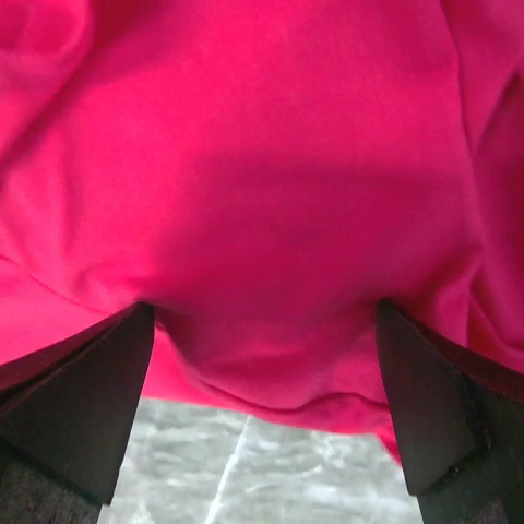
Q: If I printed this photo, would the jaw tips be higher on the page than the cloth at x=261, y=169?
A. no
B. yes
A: A.
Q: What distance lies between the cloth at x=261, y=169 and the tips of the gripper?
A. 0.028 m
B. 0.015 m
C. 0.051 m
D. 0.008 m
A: C.
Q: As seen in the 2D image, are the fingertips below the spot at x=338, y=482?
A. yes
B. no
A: B.
